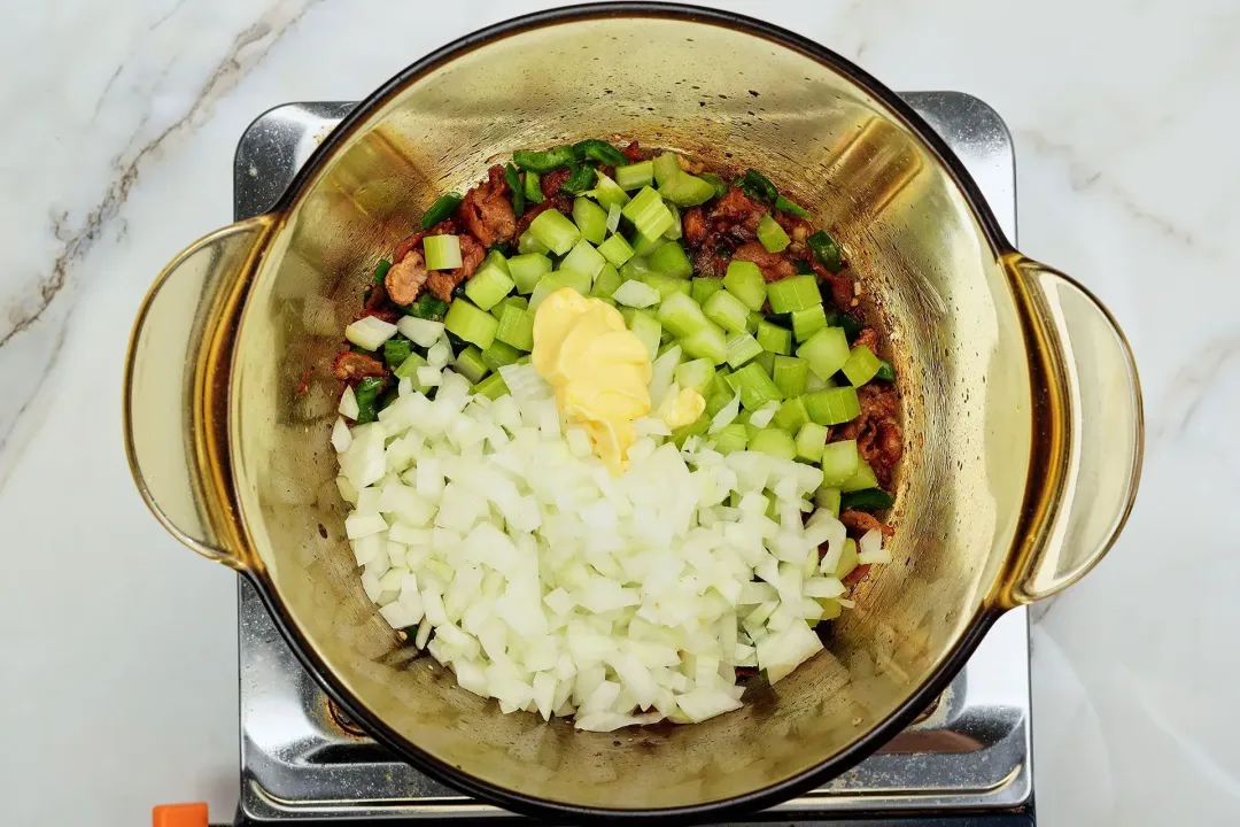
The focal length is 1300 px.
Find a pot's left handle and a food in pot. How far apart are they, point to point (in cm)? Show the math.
Pot's left handle: at (184, 383), depth: about 38.3 cm
Food in pot: at (614, 433), depth: about 43.1 cm
Difference in the image plane: about 12.7 cm
Depth difference = 43.1 - 38.3 = 4.8 cm
Straight-line distance = sqrt(difference in the image plane^2 + depth difference^2) = sqrt(12.7^2 + 4.8^2) = 13.6 cm
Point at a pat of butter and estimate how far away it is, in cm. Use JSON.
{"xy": [594, 370], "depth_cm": 42.5}
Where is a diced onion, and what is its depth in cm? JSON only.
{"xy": [586, 553], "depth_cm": 43.1}
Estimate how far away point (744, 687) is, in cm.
44.3
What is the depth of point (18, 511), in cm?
53.5
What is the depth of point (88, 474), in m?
0.53
